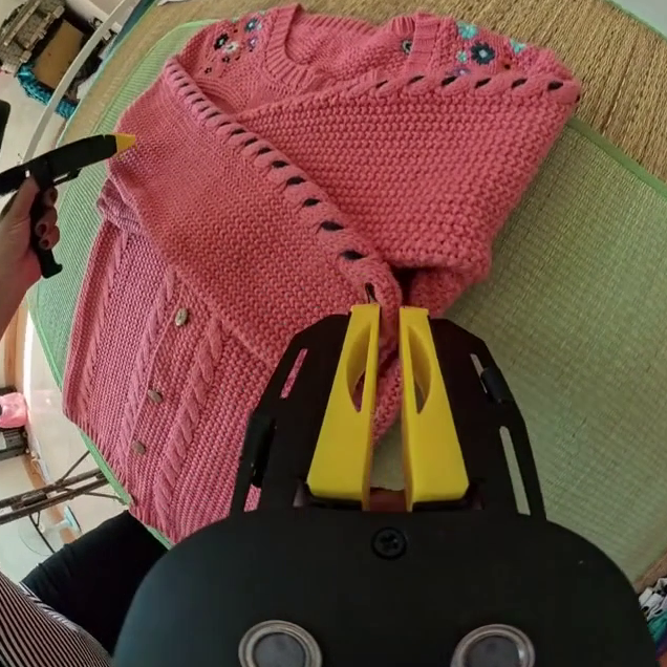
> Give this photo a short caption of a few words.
Gripper reaching for a pink cardigan
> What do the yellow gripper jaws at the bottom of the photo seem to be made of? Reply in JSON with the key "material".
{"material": "plastic"}
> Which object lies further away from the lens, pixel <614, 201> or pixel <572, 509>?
Pixel <572, 509>.
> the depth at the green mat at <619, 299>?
Roughly 15 cm.
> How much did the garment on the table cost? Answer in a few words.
Can't tell from the photo
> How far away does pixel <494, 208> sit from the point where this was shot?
Roughly 15 cm.
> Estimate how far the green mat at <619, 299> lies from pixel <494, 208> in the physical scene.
Roughly 13 cm.
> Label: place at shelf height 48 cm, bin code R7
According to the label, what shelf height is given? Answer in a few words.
48 cm
